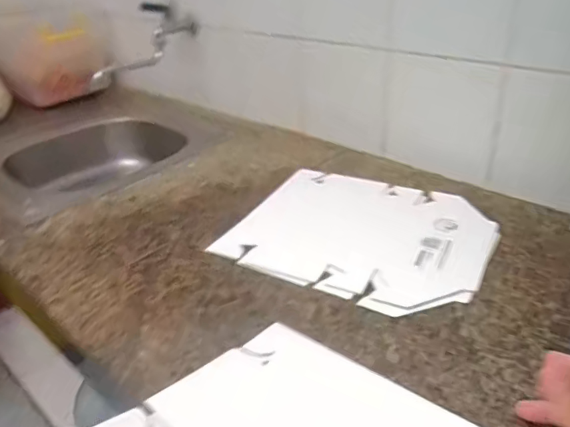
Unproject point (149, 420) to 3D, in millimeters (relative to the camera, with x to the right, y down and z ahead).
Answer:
(-116, 178, 427)

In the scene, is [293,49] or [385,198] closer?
[385,198]

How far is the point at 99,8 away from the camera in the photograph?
4.106 feet

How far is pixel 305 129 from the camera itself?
101.6 centimetres

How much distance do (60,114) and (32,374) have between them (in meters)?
0.839

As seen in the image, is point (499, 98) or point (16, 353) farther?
point (16, 353)

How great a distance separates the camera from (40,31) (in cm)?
119.4

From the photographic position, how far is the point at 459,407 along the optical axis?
454 millimetres

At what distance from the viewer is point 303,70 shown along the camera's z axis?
956mm

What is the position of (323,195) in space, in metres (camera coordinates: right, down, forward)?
(0.063, -0.030, 0.805)

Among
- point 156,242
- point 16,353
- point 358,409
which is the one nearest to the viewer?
point 358,409

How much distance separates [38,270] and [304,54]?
1.948 ft

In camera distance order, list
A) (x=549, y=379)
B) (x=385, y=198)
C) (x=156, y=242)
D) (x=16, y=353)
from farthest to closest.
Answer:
(x=16, y=353), (x=385, y=198), (x=156, y=242), (x=549, y=379)

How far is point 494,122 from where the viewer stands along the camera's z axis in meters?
0.753

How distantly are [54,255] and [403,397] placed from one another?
0.514 metres

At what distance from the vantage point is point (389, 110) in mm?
893

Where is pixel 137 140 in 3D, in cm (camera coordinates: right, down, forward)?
(-39.3, -19.6, 132.4)

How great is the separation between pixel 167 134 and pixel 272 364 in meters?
0.984

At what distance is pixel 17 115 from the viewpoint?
1.214 meters

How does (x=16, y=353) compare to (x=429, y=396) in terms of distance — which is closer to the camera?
(x=429, y=396)

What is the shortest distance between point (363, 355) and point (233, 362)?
135mm

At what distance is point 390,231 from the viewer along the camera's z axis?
2.311ft

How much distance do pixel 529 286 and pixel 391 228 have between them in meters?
0.195
